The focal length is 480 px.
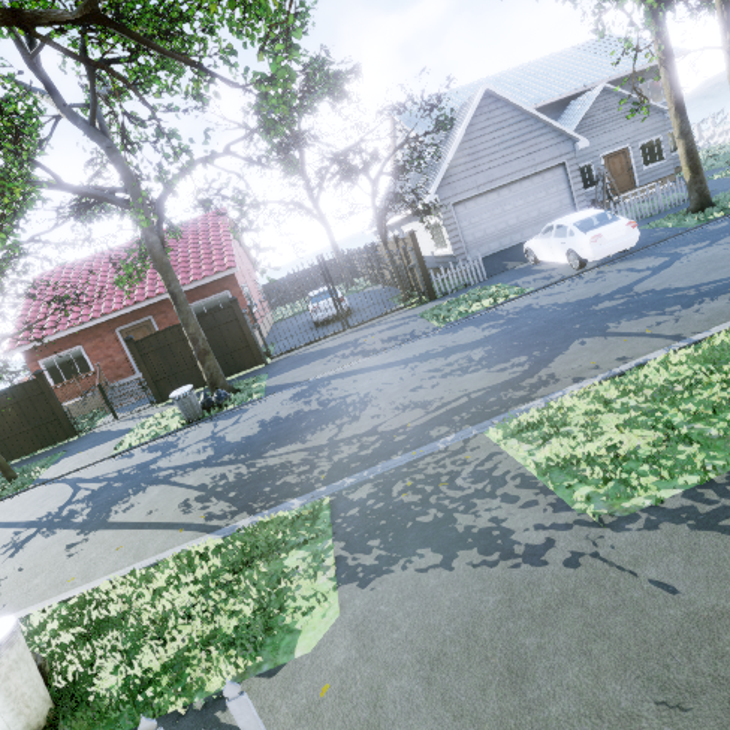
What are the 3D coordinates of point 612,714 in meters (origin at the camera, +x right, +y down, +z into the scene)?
(1.38, 1.95, 2.66)

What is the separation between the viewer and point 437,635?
11.8 feet

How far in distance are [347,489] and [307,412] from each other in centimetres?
422

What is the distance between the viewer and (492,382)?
833 centimetres

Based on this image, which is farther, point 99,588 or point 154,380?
point 154,380

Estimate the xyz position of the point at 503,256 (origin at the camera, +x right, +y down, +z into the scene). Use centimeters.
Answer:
(551, -432, 1890)

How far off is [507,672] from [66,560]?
24.3 ft

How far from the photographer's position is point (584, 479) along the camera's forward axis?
4751mm

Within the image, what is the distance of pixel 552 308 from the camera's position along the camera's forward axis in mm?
11336

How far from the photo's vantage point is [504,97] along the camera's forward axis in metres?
18.1

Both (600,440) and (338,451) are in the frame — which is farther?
(338,451)

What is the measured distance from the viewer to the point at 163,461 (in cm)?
1099

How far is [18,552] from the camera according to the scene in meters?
8.83

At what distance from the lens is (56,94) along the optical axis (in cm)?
1357

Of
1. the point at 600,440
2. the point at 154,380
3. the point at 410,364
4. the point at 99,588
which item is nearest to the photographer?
the point at 600,440

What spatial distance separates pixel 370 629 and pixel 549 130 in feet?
66.4

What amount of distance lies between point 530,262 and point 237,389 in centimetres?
1106

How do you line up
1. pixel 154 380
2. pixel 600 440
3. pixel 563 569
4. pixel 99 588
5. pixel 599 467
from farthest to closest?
pixel 154 380 > pixel 99 588 > pixel 600 440 > pixel 599 467 > pixel 563 569

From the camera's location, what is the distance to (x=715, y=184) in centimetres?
1942

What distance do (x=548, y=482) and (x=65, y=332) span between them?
2210 centimetres

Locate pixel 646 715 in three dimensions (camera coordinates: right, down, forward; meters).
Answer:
(1.53, 1.91, 2.59)

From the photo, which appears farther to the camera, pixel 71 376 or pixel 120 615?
pixel 71 376

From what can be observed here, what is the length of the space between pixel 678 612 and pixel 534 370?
5.37 meters
